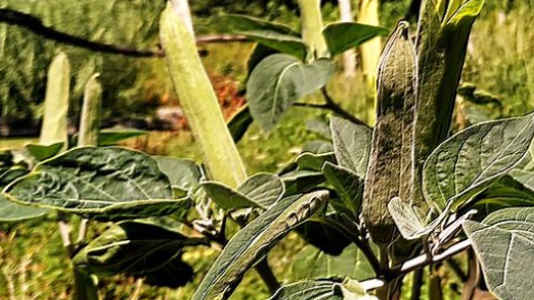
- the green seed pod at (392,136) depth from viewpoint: 0.32 metres
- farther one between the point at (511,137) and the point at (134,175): the point at (134,175)
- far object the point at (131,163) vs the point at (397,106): the point at (131,163)
